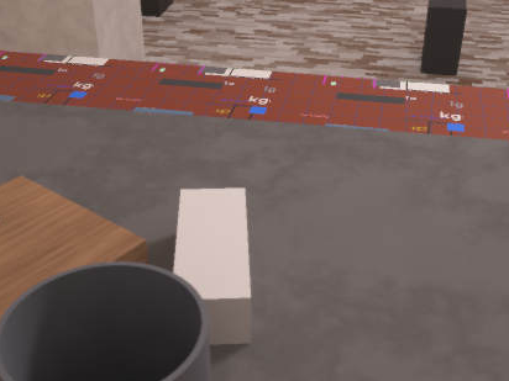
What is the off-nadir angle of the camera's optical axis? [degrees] 58 degrees
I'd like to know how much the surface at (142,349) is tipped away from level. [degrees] 89 degrees
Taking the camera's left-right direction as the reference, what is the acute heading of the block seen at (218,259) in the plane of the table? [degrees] 88 degrees
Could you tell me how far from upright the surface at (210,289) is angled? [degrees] 90 degrees
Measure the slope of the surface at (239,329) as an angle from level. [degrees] 90 degrees
